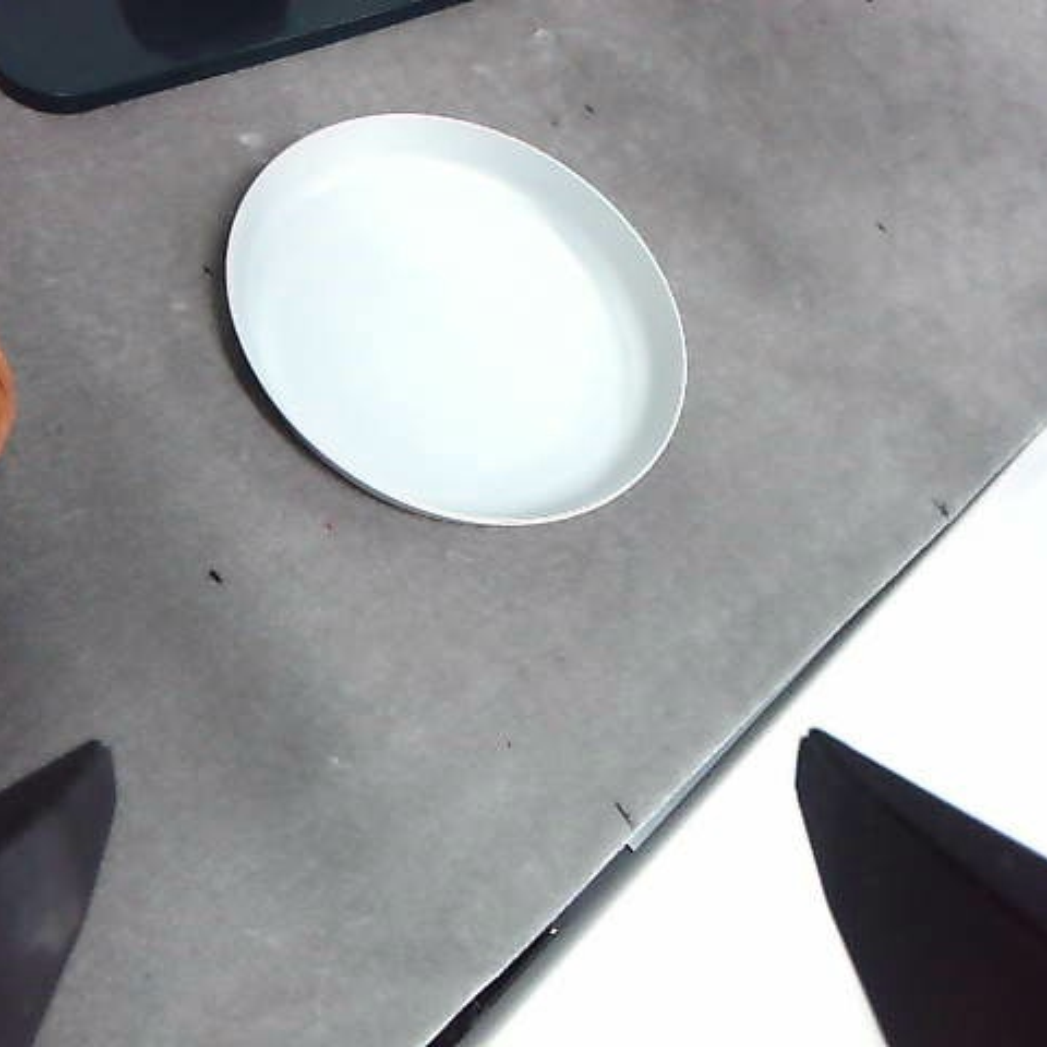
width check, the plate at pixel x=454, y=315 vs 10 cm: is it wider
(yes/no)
yes
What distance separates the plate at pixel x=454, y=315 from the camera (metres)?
0.398
